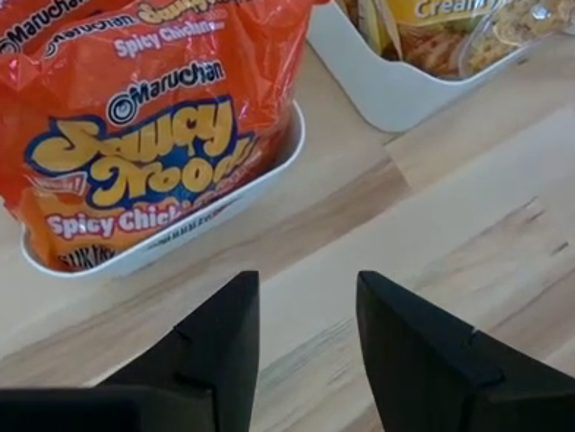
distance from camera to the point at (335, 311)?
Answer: 290 millimetres
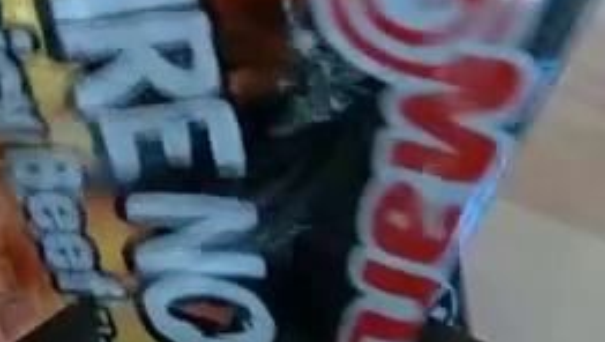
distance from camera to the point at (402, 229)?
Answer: 85 millimetres
